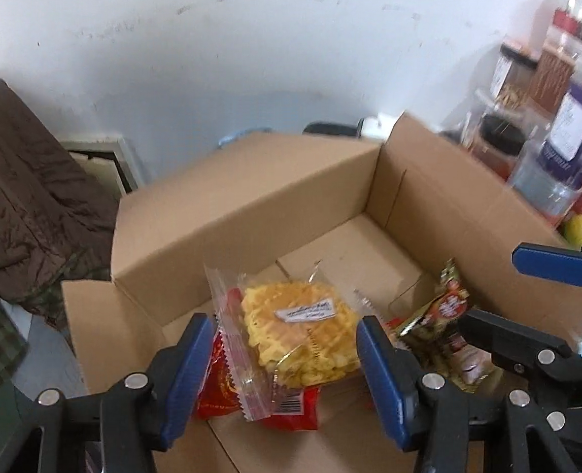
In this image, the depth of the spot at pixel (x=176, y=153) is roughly 0.613 metres.
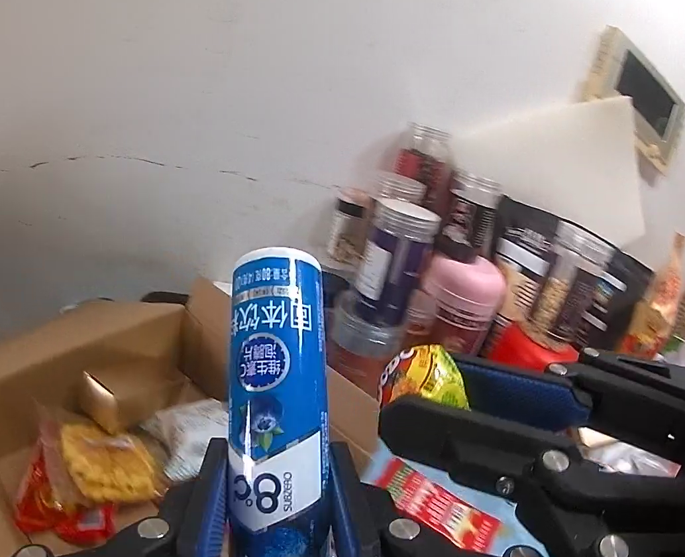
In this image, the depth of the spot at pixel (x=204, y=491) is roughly 0.079 metres.
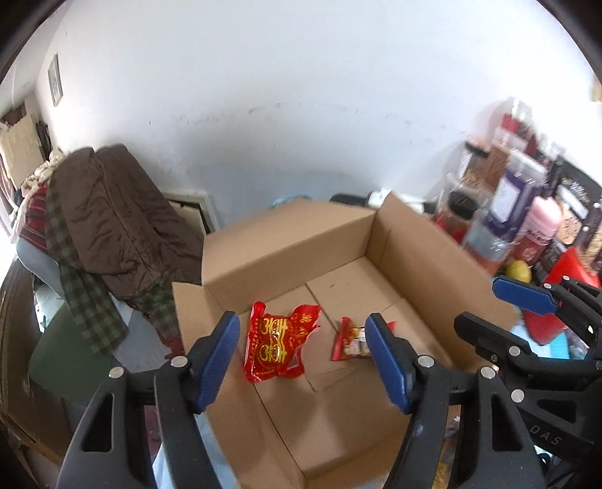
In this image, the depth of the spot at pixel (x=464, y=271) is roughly 0.191 metres.
